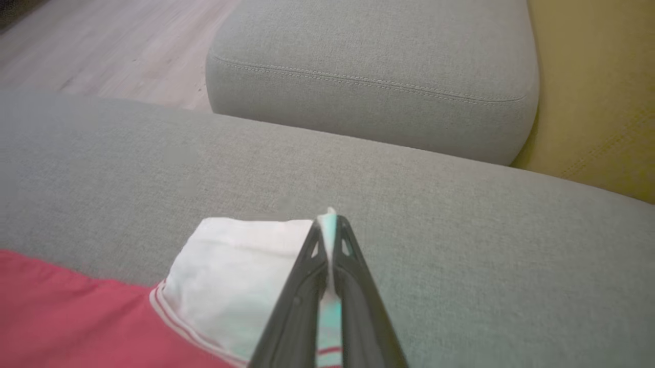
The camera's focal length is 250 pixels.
Between the point at (127, 296) and the point at (132, 36), which is at greater depth? Reply in plain English. Answer: It would be the point at (132, 36).
Which of the point at (165, 119) and the point at (474, 187) is the camera farther from? Reply in plain English. Answer: The point at (165, 119) is further away.
How far does the camera sit from the point at (389, 236)? Reply in plain English. Answer: 210 mm, roughly.
how far away is the point at (136, 291) from the camera in this shot
Reply in plain English. Answer: Around 195 mm.
How far back from the lens is the point at (592, 253)? Reply in plain English. Answer: Around 199 mm.
The point at (136, 291) is how far from the point at (592, 253)? Reply in plain English. Answer: Roughly 372 mm in a straight line.
